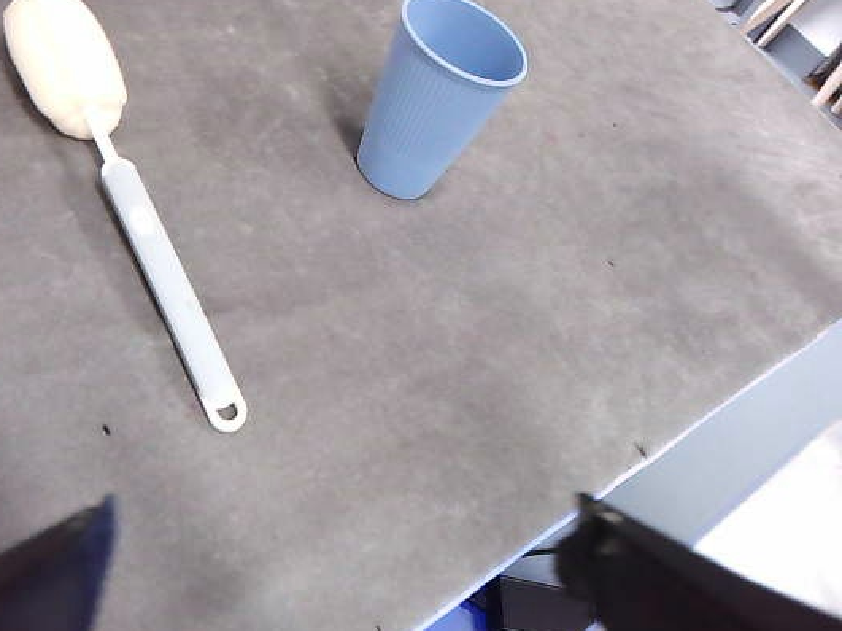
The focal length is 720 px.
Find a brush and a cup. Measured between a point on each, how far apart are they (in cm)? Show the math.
Brush: at (135, 215), depth: about 38.3 cm
Cup: at (437, 96), depth: about 42.2 cm
Offset across the image: about 18.2 cm
Depth offset = 42.2 - 38.3 = 3.9 cm
Straight-line distance = sqrt(offset across the image^2 + depth offset^2) = sqrt(18.2^2 + 3.9^2) = 18.6 cm
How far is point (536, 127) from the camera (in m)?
0.604
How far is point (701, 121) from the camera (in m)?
0.719
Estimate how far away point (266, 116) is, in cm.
49.1
